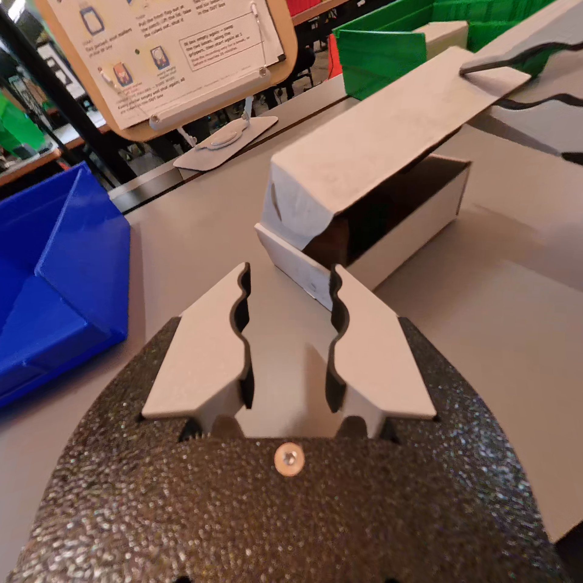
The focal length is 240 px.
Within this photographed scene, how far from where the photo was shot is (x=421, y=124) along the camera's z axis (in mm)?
137

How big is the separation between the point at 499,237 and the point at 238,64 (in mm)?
457

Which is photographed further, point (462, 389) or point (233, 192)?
point (233, 192)

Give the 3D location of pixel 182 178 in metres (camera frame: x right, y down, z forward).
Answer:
(-0.221, -0.228, 0.497)

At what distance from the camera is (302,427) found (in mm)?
163

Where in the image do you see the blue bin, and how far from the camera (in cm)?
(63, 268), 20.9 cm

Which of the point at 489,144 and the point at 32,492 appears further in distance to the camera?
the point at 489,144

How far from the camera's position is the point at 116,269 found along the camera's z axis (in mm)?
303

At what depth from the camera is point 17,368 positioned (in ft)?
0.686

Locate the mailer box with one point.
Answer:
[407,217]

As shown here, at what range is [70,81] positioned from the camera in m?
1.768

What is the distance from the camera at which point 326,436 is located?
0.513 ft

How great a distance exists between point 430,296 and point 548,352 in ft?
0.240

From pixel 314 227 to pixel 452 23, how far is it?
57.8 cm

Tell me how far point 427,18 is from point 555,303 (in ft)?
2.073

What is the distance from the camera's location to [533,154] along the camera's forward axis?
258mm

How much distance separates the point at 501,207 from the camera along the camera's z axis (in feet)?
0.746

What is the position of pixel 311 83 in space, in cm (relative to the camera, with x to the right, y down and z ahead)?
(24.9, -264.4, 311.1)

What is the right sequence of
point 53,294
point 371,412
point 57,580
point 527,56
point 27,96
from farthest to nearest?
point 27,96 > point 53,294 > point 527,56 > point 371,412 > point 57,580
